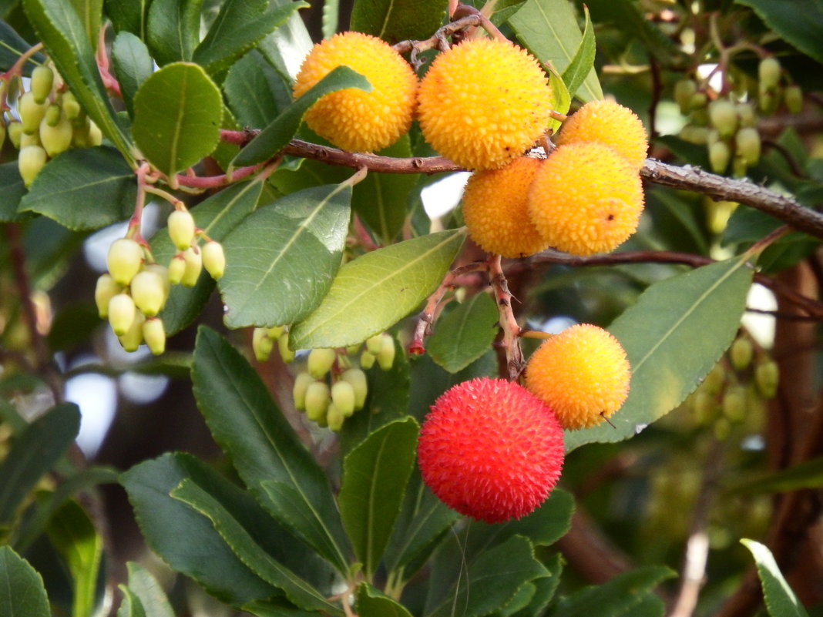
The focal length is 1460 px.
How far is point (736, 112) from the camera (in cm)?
31.6
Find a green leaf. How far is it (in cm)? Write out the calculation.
Pixel: (266, 447)
Edges: (198, 331), (345, 570)
Apparent size = √((345 - 198)² + (570 - 331)²) = 281 px
Physical size ≈ 5.0 cm
Depth = focal length × physical size / apparent size = 1460 × 5.0 / 281 = 26.0 cm
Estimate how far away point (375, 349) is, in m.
0.257
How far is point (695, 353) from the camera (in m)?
0.253
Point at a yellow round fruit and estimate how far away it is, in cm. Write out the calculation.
Pixel: (483, 103)
Edges: (422, 131), (544, 75)
Apparent size = √((544 - 422)² + (131 - 75)²) = 134 px
Physical size ≈ 1.9 cm
Depth = focal length × physical size / apparent size = 1460 × 1.9 / 134 = 20.7 cm
